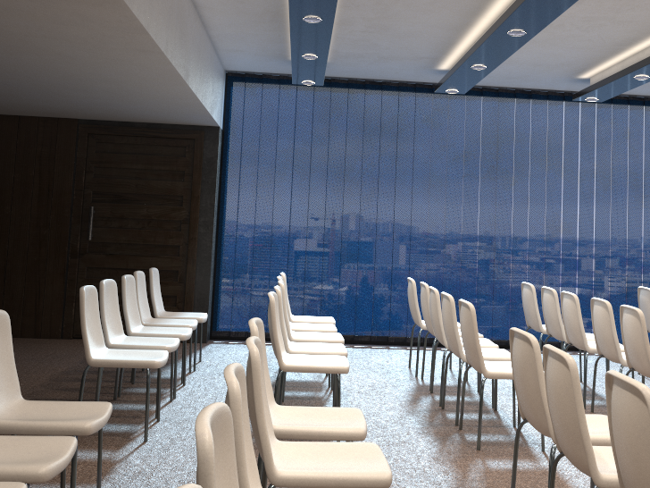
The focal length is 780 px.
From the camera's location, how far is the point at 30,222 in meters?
8.94

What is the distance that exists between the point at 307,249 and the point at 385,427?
402cm

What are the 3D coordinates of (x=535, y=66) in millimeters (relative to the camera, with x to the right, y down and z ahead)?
(2234, -1876, 8075)

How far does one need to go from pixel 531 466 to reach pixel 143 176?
5.84 meters

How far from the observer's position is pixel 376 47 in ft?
25.0

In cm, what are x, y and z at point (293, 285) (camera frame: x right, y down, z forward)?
(-37, 48, 929)

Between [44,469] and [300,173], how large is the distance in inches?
264

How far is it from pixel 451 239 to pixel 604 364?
2.19 meters

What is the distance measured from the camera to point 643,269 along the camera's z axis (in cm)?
941

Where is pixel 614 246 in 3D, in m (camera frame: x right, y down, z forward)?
(3.53, 0.03, 9.41)

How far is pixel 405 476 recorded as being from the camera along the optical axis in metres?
4.40

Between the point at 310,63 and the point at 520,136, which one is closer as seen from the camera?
the point at 310,63

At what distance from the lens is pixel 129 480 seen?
4215mm

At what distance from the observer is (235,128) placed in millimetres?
9237

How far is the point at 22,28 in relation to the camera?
4760 mm

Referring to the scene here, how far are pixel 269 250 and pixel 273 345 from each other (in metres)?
4.25

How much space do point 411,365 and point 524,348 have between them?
4.58 metres

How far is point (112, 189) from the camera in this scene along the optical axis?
29.5 ft

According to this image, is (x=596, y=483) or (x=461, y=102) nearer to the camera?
(x=596, y=483)

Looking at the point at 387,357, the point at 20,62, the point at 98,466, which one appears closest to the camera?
the point at 98,466

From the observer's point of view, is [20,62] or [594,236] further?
[594,236]

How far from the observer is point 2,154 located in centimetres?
892

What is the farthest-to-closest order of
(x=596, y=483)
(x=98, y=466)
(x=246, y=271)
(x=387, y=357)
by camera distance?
(x=246, y=271), (x=387, y=357), (x=98, y=466), (x=596, y=483)
